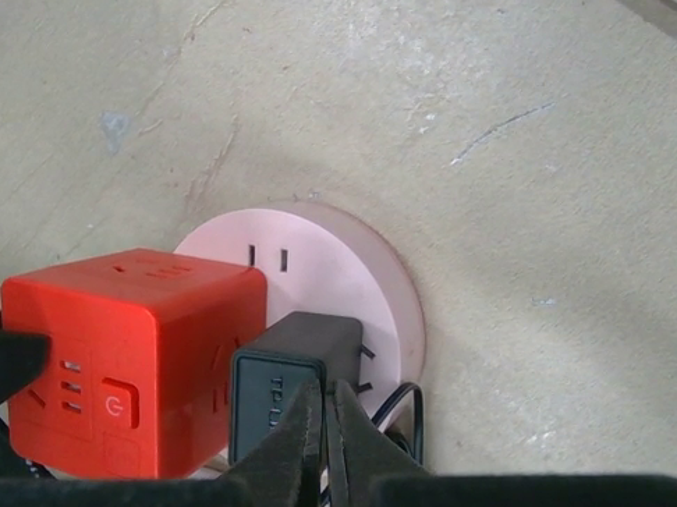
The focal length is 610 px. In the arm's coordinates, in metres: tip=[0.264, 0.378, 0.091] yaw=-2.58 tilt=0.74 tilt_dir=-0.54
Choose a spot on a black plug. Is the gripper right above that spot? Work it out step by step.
Black plug: at (283, 362)
Going straight down, the gripper lands at: (392, 342)
Gap right in the picture ≈ -0.013 m
Gap up in the picture ≈ 0.006 m, after correcting for the viewing angle (in raw pixels, the point is below the landing spot)
Picture right, in the arm's axes = (cos(yaw), sin(yaw)) = (cos(-2.58), sin(-2.58)) = (-0.846, -0.533)
Picture up, in the arm's axes = (-sin(yaw), cos(yaw)) = (0.533, -0.846)
Move = gap right × picture right + gap up × picture up = -0.013 × (-0.846, -0.533) + 0.006 × (0.533, -0.846) = (0.014, 0.002) m
New position = tip + move = (0.264, 0.378) + (0.014, 0.002) = (0.278, 0.380) m
Distance to move = √(0.014² + 0.002²) = 0.014 m
Lined up (within 0.02 m)? 0.014 < 0.02, so yes
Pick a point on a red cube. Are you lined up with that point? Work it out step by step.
Red cube: at (130, 355)
Going straight down, the gripper lands at: (392, 342)
Gap right in the picture ≈ -0.056 m
Gap up in the picture ≈ 0.005 m, after correcting for the viewing angle (in raw pixels, the point is below the landing spot)
Picture right, in the arm's axes = (cos(yaw), sin(yaw)) = (cos(-2.58), sin(-2.58)) = (-0.846, -0.533)
Picture up, in the arm's axes = (-sin(yaw), cos(yaw)) = (0.533, -0.846)
Move = gap right × picture right + gap up × picture up = -0.056 × (-0.846, -0.533) + 0.005 × (0.533, -0.846) = (0.050, 0.026) m
New position = tip + move = (0.264, 0.378) + (0.050, 0.026) = (0.314, 0.404) m
Distance to move = √(0.050² + 0.026²) = 0.056 m
Lined up (within 0.02 m)? 0.056 ≥ 0.02, so no
